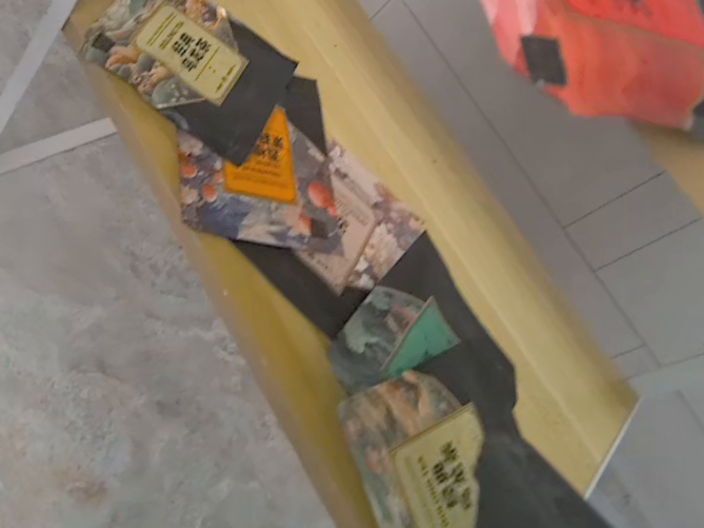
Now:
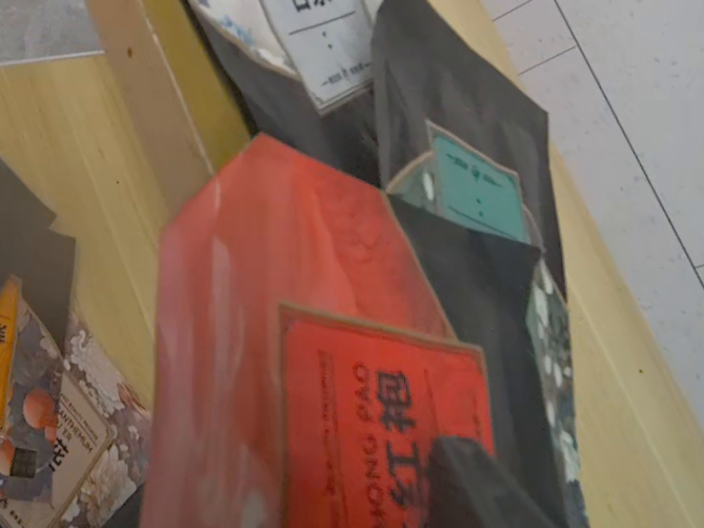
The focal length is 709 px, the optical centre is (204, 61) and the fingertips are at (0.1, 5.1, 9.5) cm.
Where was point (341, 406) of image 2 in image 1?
out of view
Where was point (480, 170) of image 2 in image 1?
out of view
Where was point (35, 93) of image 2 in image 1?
out of view
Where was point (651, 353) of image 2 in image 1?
out of view
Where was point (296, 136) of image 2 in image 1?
out of view
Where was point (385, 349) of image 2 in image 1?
out of view
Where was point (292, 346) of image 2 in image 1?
out of view
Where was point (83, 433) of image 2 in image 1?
[357, 214]
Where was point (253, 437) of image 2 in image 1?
out of view
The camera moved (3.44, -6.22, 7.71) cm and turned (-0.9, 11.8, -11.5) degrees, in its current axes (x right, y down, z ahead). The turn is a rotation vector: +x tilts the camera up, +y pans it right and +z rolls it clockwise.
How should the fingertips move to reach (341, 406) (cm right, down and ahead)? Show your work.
Same point in image 1: out of view, so can't triangulate
Estimated depth ≈ 9.7 cm
Right of the camera ≈ 1.9 cm
Down from the camera ≈ 4.4 cm
From the fingertips = (right, down, depth) - fingertips = (1.9, 4.4, 9.7) - (0.1, 5.1, 9.5) = (1.8, -0.7, 0.2) cm
Between the fingers? yes
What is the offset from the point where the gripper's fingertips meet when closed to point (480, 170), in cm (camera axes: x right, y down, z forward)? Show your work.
Same point in image 1: out of view, so can't triangulate
Estimated depth ≈ 15.1 cm
Right of the camera = (x - centre x) * depth / focal length = (480 - 204) * 15.1 / 709 = 5.9 cm
Down from the camera = (y - centre y) * depth / focal length = (170 - 61) * 15.1 / 709 = 2.3 cm
From the fingertips = (right, down, depth) - fingertips = (5.9, 2.3, 15.1) - (0.1, 5.1, 9.5) = (5.8, -2.8, 5.6) cm
Between the fingers? no
